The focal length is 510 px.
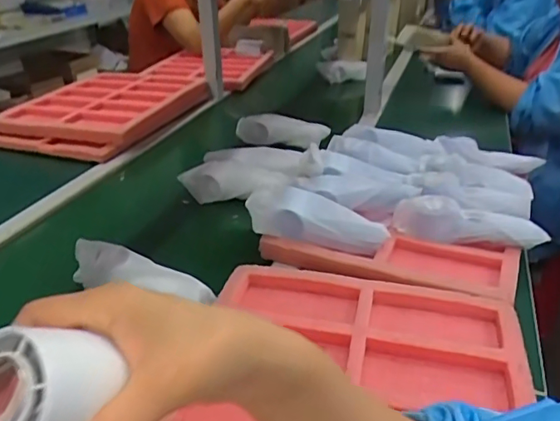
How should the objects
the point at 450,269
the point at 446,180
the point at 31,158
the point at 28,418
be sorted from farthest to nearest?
1. the point at 31,158
2. the point at 446,180
3. the point at 450,269
4. the point at 28,418

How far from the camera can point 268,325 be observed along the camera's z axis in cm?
28.0

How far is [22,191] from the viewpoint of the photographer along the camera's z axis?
1110 millimetres

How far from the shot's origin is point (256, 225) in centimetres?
71.6

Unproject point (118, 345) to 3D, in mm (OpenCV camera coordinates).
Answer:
(-76, 64, 243)

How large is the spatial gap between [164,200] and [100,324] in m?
0.819

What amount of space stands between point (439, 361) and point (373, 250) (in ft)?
0.652

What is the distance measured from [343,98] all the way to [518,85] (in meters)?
0.559

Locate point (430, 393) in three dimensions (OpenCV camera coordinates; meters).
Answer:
(0.150, 0.181, 0.509)

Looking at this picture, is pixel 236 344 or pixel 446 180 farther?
pixel 446 180

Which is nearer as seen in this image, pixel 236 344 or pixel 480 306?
pixel 236 344

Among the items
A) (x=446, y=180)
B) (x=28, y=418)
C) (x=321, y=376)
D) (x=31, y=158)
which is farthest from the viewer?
(x=31, y=158)

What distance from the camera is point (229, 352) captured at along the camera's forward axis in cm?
24.5

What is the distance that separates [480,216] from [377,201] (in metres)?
0.146

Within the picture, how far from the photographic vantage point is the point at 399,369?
1.729 feet

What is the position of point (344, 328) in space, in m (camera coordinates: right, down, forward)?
(0.069, 0.126, 0.551)

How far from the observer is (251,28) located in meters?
2.168

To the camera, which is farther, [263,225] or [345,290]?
[263,225]

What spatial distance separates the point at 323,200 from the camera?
28.49 inches

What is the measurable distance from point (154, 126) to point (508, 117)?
86.6 centimetres

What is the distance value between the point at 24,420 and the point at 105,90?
50.70 inches

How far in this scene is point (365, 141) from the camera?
3.074 feet

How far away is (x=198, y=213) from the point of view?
907 millimetres
